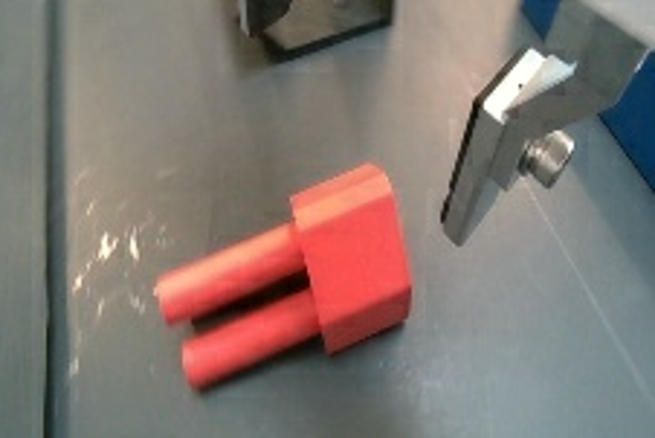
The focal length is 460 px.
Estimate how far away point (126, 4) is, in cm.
33.0
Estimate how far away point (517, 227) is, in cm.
23.7
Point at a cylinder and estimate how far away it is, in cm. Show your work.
Position in the image: (230, 349)
Endpoints: (183, 369), (313, 312)
Size in pixels = √((313 − 183)² + (369 − 312)²) = 142 px
Real size ≈ 5.8 cm
Depth = focal length × real size / size in pixels = 460 × 5.8 / 142 = 18.8 cm
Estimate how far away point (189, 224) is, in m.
0.243
